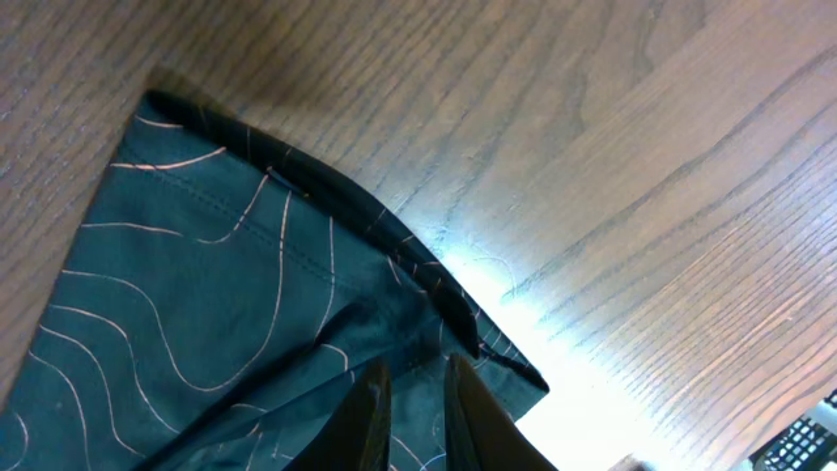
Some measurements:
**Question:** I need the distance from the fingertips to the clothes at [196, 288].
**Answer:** Approx. 104 millimetres

